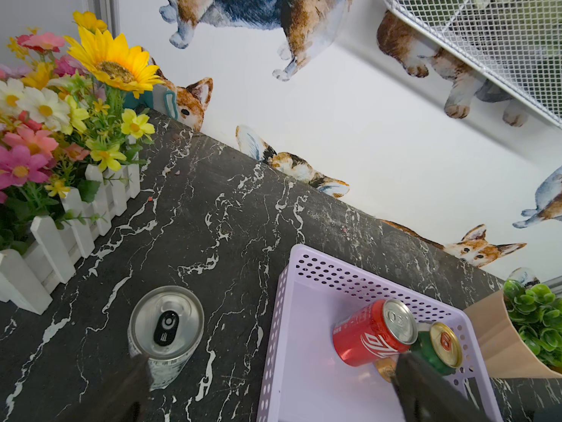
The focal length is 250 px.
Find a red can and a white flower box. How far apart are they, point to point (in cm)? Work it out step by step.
Red can: at (377, 333), depth ≈ 32.7 cm
White flower box: at (15, 278), depth ≈ 22.5 cm
Difference across the image ≈ 37.0 cm
Depth difference = 32.7 − 22.5 = 10.2 cm
Distance = √(difference across the image² + depth difference²) = √(37.0² + 10.2²) = 38.4 cm
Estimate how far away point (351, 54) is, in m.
0.429
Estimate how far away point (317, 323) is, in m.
0.406
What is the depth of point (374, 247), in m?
0.569
